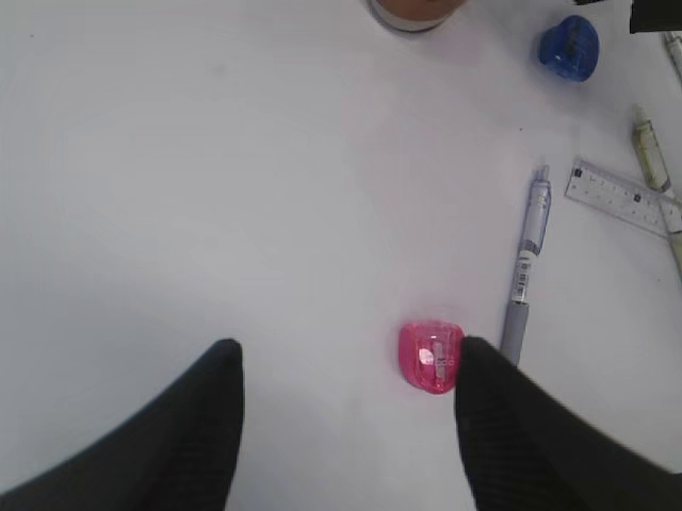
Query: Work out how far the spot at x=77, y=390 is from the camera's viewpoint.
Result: 25.7 cm
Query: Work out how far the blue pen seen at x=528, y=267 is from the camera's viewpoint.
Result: 33.8 cm
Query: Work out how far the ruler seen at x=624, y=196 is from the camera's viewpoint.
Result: 37.5 cm
